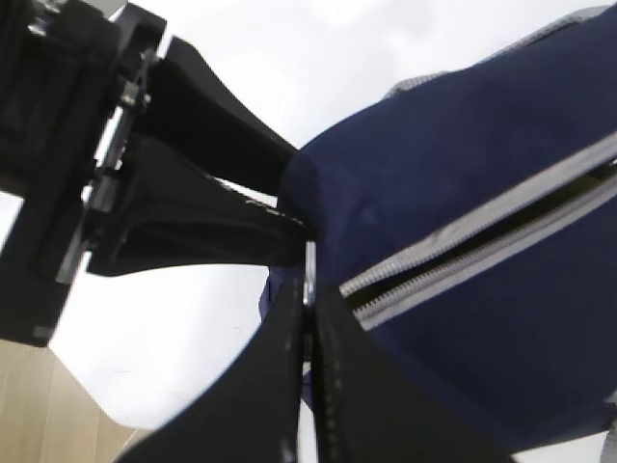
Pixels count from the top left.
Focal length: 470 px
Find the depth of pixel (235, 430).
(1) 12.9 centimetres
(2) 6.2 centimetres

2

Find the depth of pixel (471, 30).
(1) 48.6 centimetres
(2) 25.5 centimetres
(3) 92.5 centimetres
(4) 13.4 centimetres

1

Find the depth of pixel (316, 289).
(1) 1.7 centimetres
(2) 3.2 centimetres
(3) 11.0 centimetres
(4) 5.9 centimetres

3

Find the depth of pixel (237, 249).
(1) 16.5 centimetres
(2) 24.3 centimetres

1

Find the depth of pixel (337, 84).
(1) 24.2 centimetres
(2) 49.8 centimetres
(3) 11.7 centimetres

2

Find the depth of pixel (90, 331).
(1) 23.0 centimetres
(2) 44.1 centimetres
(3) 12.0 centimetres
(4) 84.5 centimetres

2

